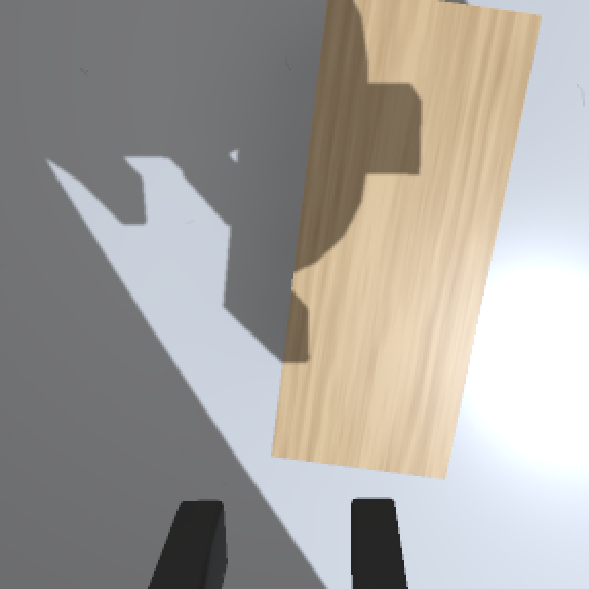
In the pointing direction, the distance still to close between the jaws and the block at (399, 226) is 1.3 inches.
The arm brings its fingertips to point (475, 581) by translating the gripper 1.9 inches right, 3.1 inches down and 2.9 inches forward.
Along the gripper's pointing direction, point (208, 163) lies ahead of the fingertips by 3.0 inches.
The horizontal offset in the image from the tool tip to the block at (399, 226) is 0.7 inches right.
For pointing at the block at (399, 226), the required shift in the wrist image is up.
